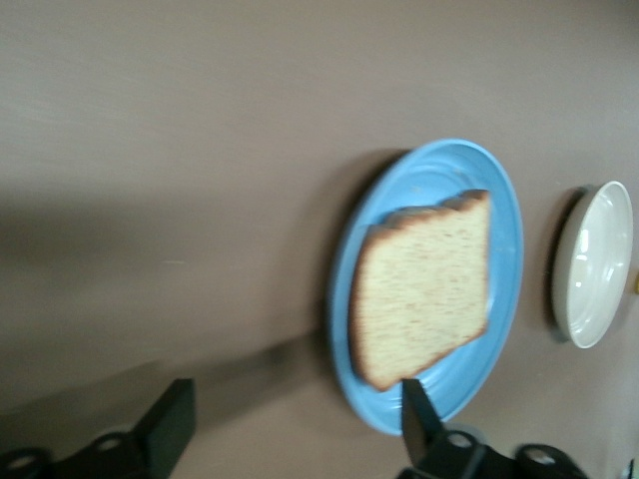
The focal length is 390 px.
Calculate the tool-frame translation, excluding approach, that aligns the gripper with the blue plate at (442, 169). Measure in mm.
Right: 93mm; up: 104mm
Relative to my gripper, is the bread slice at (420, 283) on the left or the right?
Right
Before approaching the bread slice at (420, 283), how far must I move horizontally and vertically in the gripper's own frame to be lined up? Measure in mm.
Right: 71mm; up: 30mm
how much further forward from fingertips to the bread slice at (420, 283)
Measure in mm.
~79mm
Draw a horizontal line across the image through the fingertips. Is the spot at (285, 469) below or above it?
Below
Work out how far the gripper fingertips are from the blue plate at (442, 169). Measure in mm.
~180mm
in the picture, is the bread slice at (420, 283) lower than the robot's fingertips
No
